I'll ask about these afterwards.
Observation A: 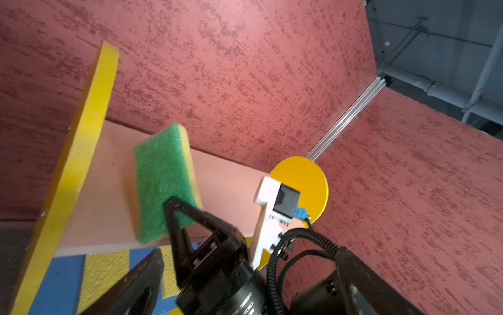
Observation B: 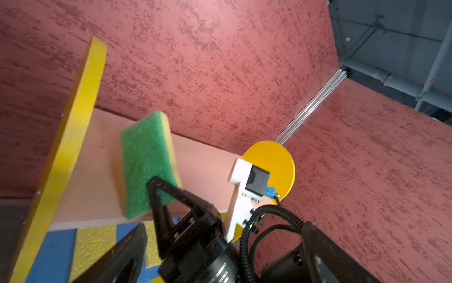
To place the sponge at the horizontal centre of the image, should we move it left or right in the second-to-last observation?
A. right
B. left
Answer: A. right
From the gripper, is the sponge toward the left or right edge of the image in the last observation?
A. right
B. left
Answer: B. left
